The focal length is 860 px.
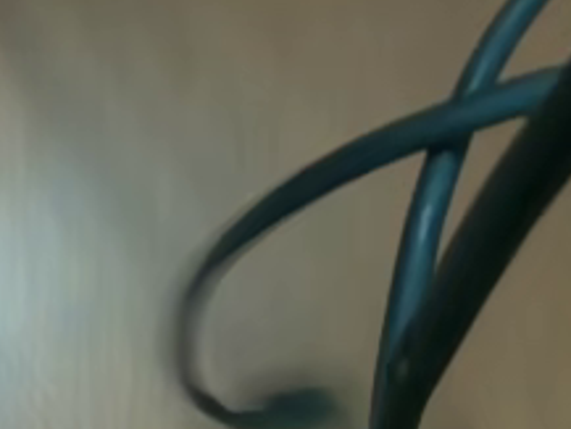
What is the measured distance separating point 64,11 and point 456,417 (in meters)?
0.18

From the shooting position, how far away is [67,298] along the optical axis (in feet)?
0.81

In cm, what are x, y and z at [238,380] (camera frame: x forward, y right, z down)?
(25.2, -1.3, 4.8)

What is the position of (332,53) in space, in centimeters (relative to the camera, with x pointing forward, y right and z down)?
(29.6, 1.7, -5.6)

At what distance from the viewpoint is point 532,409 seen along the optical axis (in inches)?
10.73

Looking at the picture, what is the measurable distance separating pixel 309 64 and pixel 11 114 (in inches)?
3.79

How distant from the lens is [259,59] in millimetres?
288

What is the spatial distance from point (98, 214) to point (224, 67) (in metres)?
0.07

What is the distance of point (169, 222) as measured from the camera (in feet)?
0.86

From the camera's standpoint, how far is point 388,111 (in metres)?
0.29

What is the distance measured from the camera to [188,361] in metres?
0.25

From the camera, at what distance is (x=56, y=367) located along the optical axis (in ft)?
0.79

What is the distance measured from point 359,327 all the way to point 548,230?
8.2 cm

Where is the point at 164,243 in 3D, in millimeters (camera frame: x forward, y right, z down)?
(259, -35, 8)

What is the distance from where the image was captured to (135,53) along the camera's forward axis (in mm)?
277

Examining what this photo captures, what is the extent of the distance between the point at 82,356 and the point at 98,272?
24mm

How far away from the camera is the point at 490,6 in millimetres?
323
